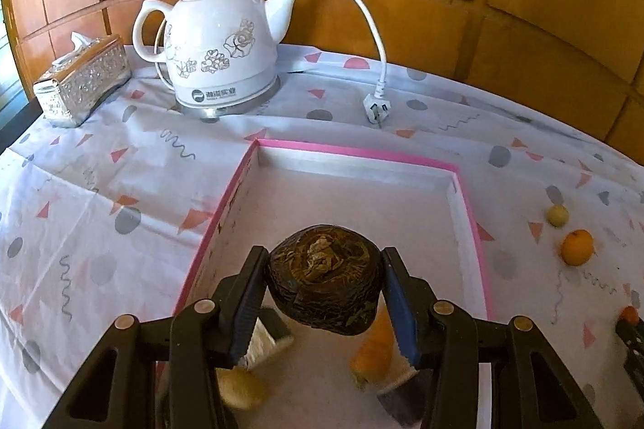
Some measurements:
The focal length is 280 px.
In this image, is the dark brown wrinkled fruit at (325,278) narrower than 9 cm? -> Yes.
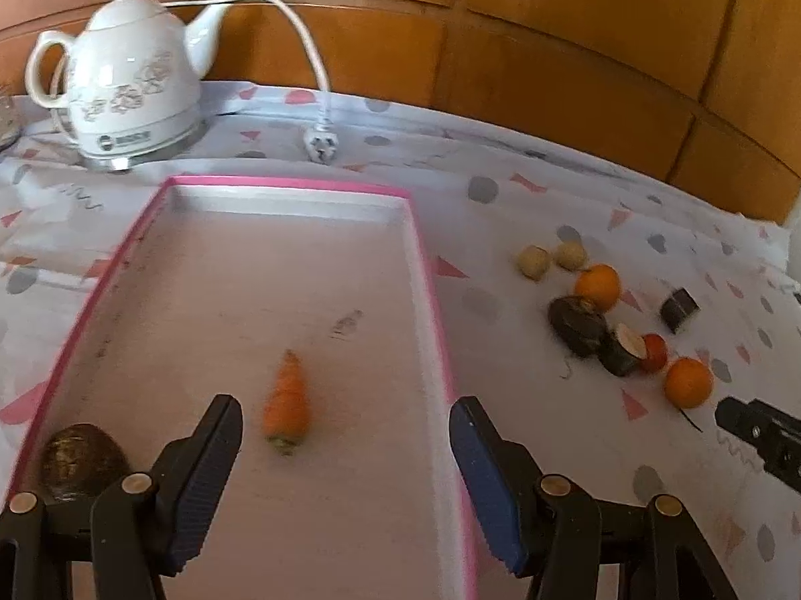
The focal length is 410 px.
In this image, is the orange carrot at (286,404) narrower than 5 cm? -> Yes.
